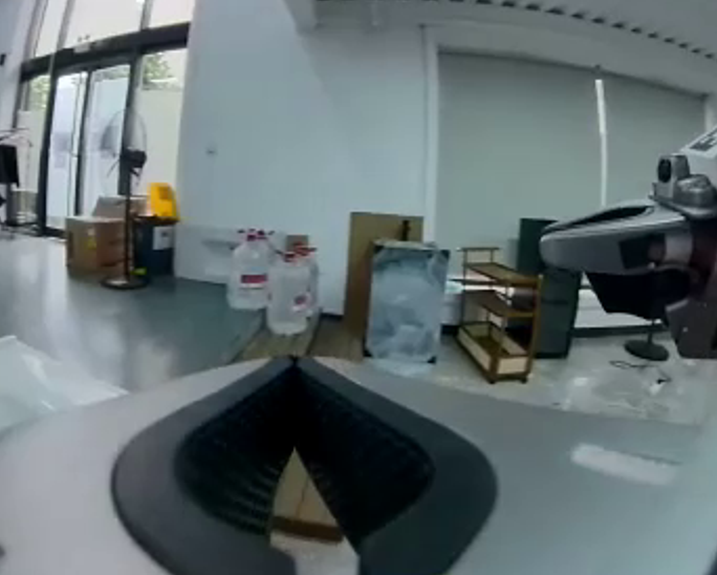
Q: How far away does the surface at [212, 315] sit from the point where this was shot, in m? A rough figure will do. Leave out the unit.
A: 1.9
Q: How far away does the surface at [527, 19] sit from the point where this was shot, in m? A rough figure will do. Leave out the unit.
A: 2.0
Q: How far away does the surface at [388, 225] sit from the point where this was shot, in m? A rough figure will do. Leave out the unit.
A: 2.5
Q: How far away does the surface at [468, 343] sit from the point where this was shot, in m? A rough figure will do. Leave out the unit.
A: 2.4
Q: How far away does the surface at [15, 250] sit from the point where this was shot, in m? A rough figure will do. Leave out the unit.
A: 2.1
Q: How far away does the surface at [137, 45] sit from the point where this was shot, in m? A rough figure will do. Leave out the unit.
A: 2.2
